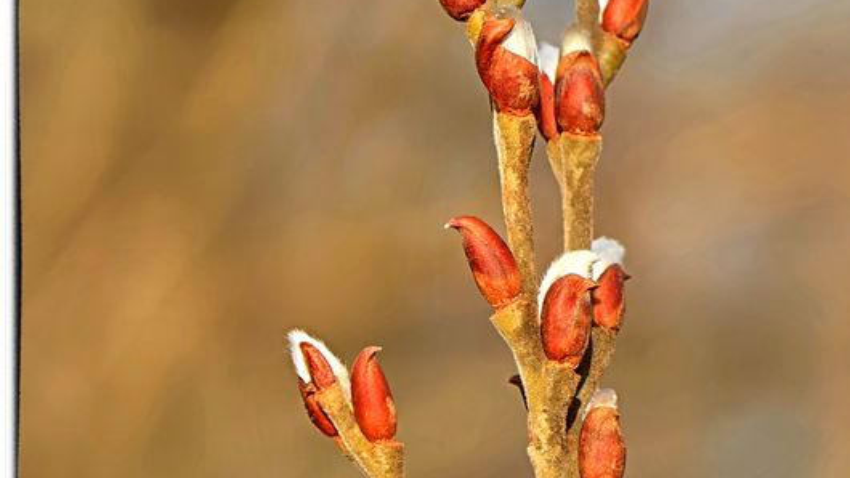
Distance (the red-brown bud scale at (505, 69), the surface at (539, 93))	0.008 m
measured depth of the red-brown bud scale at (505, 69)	0.238 m
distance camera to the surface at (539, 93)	0.245 m
